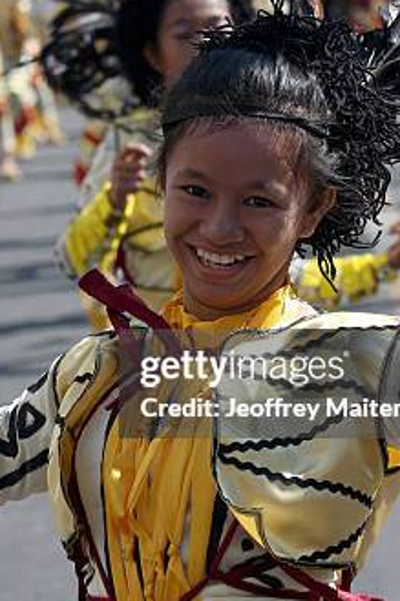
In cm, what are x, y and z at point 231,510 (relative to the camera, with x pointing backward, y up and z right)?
(-252, -25, 4)

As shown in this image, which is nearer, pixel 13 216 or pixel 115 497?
pixel 115 497

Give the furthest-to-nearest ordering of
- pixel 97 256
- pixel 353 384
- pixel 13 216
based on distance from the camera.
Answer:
pixel 13 216, pixel 97 256, pixel 353 384

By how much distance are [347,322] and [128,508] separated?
13.8 inches

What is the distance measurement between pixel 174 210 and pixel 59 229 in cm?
1011

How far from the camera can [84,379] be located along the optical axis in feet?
8.77

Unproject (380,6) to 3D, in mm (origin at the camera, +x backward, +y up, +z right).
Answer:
(-3272, 453, 279)

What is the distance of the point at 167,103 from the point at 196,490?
0.52 meters

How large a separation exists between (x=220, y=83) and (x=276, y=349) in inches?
15.2

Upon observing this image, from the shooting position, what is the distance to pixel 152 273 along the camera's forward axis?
190 inches

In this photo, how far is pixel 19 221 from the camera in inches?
519

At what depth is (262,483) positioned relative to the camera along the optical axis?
8.06 ft

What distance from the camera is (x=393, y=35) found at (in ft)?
9.86

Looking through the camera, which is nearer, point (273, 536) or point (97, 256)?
point (273, 536)

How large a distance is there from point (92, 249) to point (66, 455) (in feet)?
6.45

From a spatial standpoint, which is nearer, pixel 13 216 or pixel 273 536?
pixel 273 536

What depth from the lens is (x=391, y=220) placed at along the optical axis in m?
4.27

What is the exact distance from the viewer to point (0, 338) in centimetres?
914

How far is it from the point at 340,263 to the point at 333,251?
4.68ft

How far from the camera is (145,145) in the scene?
4700mm

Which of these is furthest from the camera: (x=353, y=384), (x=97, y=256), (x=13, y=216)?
(x=13, y=216)

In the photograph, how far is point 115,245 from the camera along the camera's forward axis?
4.64m

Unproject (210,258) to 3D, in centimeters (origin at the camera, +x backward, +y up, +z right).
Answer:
(-263, 5, 1)
